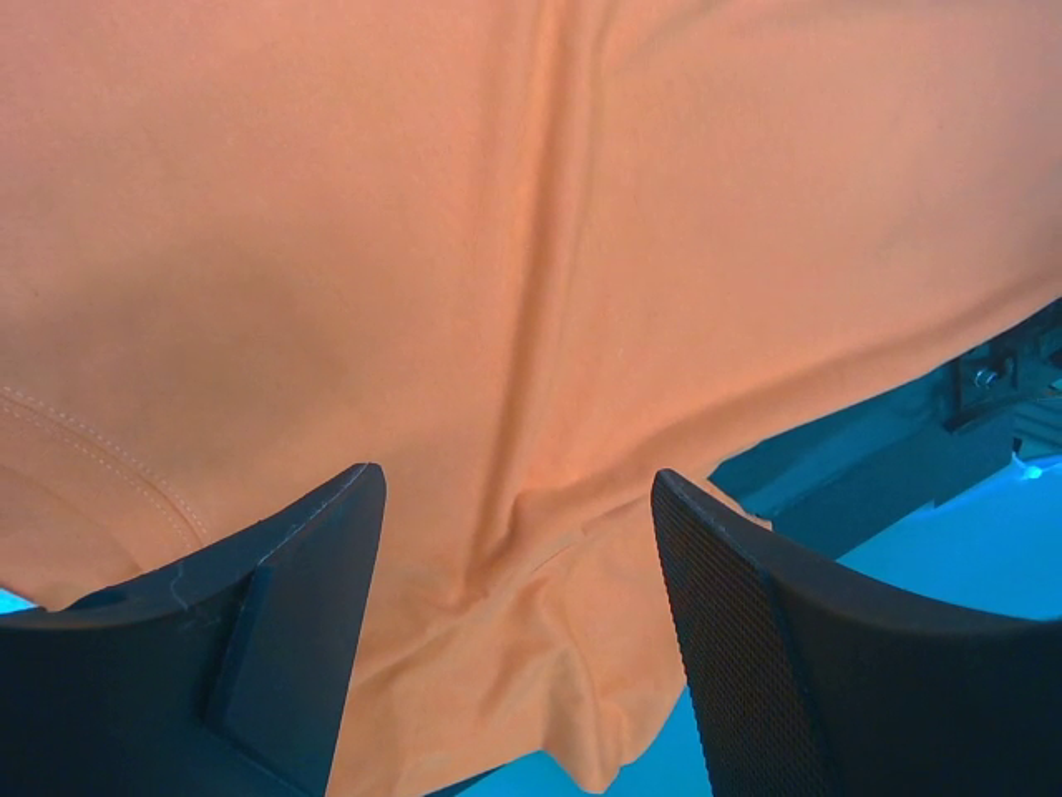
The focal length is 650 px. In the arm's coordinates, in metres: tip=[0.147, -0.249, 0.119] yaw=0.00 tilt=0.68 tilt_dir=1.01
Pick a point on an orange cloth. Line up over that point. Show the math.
Orange cloth: at (528, 256)
Spot straight below the gripper: (404, 371)
Offset right in the picture ≈ 0.048 m
Offset up in the picture ≈ 0.040 m
Picture right, in the arm's axes = (cos(yaw), sin(yaw)) = (cos(0.00), sin(0.00)) = (1.000, 0.000)
Picture up, in the arm's axes = (-sin(yaw), cos(yaw)) = (0.000, 1.000)
Move = offset right * picture right + offset up * picture up = 0.048 * (1.000, 0.000) + 0.040 * (0.000, 1.000) = (0.048, 0.040) m
Goal = tip + move = (0.147, -0.249) + (0.048, 0.040) = (0.195, -0.209) m
Length of the move = sqrt(0.048^2 + 0.040^2) = 0.062 m
Lined up before moving (within 0.02 m)? 0.062 >= 0.02, so no
